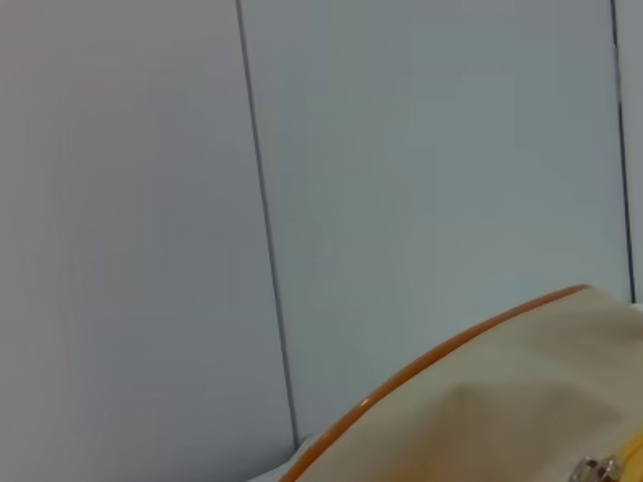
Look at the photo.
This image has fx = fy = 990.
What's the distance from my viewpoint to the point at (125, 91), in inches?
About 19 inches.
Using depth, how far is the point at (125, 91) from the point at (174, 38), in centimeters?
They're about 4 centimeters apart.
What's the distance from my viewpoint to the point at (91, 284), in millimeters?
It's 462 millimeters away.
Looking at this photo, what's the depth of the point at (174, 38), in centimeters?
About 50 centimeters from the camera.
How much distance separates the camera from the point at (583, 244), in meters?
That's 0.75 meters.
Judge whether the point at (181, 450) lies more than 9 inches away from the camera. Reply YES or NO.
YES
